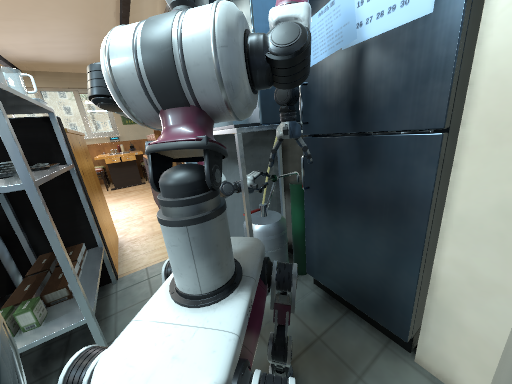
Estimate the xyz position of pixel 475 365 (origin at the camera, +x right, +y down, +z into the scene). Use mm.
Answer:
(692, 547, 633)

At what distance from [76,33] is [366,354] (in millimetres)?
4720

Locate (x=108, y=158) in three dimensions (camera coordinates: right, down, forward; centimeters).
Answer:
(-302.3, -68.7, 411.7)

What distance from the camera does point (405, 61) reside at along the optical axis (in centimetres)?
56.3

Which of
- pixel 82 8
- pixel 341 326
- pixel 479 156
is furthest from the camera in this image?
pixel 82 8

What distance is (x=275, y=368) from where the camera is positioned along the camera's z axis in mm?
767

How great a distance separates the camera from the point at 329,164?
0.857 metres

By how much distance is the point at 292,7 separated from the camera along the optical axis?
424 mm

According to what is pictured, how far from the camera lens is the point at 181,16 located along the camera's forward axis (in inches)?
15.04

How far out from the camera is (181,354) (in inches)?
14.56

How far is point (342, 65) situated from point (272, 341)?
955 mm

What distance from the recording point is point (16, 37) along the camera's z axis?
2.839 meters

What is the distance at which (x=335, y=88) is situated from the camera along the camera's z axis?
752 millimetres

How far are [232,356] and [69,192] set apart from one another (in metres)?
1.401

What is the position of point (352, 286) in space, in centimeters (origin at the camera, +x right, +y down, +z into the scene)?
(43.9, 43.0, 91.4)

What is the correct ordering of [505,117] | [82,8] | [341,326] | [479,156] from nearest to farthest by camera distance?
[505,117]
[479,156]
[341,326]
[82,8]

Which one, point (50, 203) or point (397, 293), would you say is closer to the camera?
point (397, 293)

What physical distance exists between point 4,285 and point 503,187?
2.198 meters

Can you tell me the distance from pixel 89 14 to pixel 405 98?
371.2 cm

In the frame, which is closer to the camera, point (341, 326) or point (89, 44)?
point (341, 326)

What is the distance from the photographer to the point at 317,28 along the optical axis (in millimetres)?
752

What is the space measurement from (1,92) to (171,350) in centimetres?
94.0

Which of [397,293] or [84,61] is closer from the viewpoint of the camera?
[397,293]
